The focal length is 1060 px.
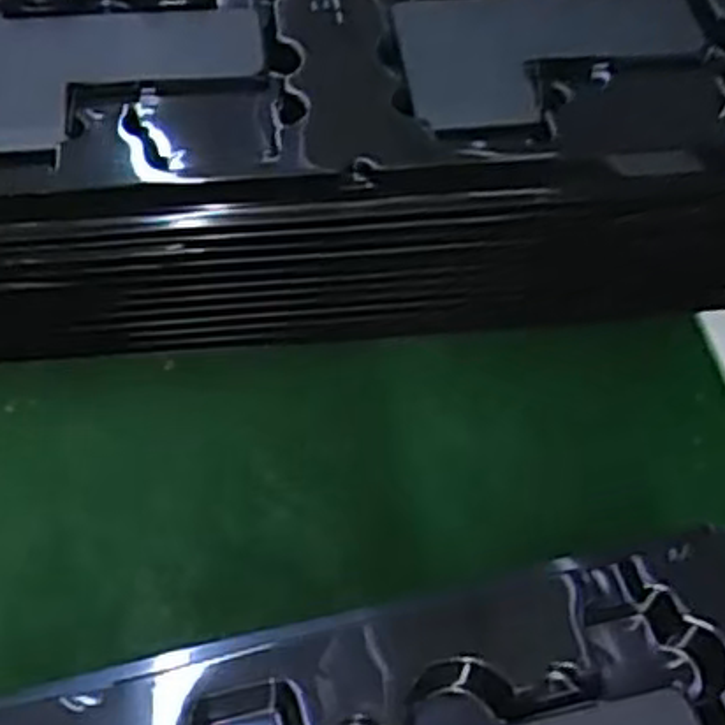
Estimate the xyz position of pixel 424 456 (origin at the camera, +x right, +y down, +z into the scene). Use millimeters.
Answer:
(19, 28, 318)

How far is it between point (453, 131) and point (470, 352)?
7.3 centimetres

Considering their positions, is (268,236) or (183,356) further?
(183,356)

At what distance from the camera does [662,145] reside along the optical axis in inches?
11.94

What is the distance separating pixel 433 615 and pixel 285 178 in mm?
123

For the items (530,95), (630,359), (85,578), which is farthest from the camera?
(630,359)

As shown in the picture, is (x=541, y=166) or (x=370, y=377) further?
(x=370, y=377)

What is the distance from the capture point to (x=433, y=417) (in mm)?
325

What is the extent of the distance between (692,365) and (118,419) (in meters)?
0.185

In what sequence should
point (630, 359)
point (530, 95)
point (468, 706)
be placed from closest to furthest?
point (468, 706) → point (530, 95) → point (630, 359)

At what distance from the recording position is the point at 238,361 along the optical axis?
0.333m

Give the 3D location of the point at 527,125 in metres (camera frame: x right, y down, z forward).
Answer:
(0.047, -0.069, 0.308)

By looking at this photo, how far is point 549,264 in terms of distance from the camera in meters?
0.327

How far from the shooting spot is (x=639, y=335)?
1.164ft

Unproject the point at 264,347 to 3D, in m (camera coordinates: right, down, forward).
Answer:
(-0.031, -0.005, 0.335)

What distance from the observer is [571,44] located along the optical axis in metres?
0.329

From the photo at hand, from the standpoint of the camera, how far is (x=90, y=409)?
1.045 ft

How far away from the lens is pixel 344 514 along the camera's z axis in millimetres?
306

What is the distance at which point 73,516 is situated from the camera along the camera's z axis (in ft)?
0.971

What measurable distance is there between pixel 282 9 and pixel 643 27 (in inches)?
4.57

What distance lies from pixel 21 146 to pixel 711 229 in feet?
0.677

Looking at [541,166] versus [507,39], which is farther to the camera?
[507,39]

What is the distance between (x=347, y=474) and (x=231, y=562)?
0.043 meters
